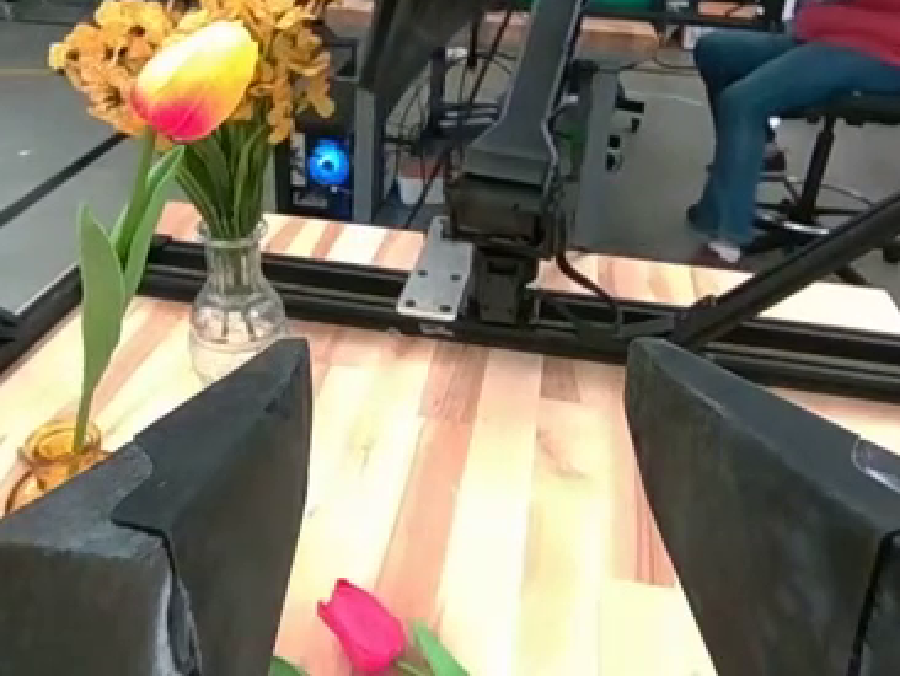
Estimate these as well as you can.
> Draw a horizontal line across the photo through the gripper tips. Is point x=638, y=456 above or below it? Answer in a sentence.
Point x=638, y=456 appears below the gripper tips in the photo.
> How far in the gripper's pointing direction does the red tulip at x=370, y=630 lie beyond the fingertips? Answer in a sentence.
The red tulip at x=370, y=630 lies ahead of the gripper tips, along the gripper axis, by 0.208 metres.
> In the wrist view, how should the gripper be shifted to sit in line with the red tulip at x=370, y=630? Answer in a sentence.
The horizontal and vertical correction to target the red tulip at x=370, y=630 is 0.024 metres left and 0.261 metres down.
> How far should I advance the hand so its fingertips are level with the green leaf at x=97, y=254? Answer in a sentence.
Counting only the direction the gripper points, the green leaf at x=97, y=254 is ahead of the jaw tips by 0.179 metres.
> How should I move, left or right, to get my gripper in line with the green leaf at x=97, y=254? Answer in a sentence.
Aligning the TCP with the green leaf at x=97, y=254 requires a shift to the left.
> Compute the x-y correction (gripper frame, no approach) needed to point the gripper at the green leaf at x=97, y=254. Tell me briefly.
Move 0.122 metres left and 0.050 metres down.
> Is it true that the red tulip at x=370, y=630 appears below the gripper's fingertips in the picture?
Yes.
